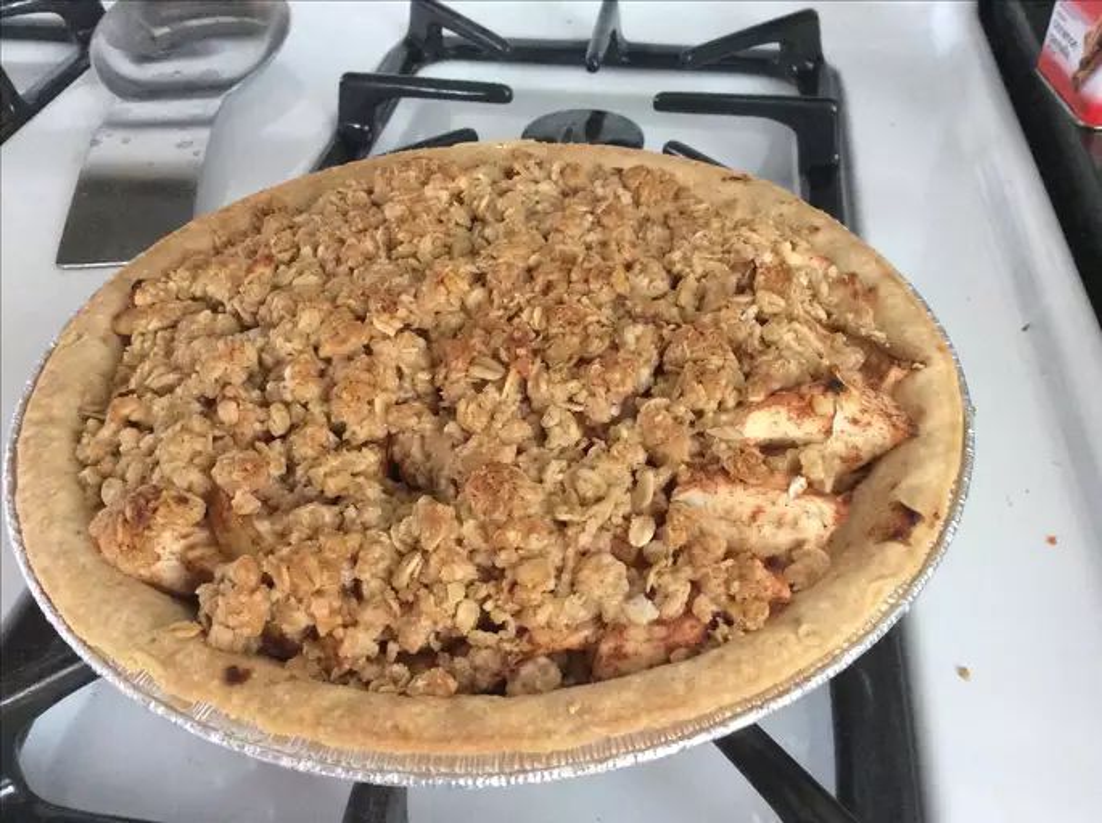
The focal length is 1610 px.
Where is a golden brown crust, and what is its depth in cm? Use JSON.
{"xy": [486, 717], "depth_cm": 39.2}
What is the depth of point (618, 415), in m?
0.45
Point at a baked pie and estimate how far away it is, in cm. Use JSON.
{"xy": [493, 447], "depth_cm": 43.9}
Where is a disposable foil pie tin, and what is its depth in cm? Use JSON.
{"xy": [478, 764], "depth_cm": 38.6}
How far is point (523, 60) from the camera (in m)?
0.69
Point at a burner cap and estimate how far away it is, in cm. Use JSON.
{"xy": [586, 129], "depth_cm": 63.2}
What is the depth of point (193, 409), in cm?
45.7
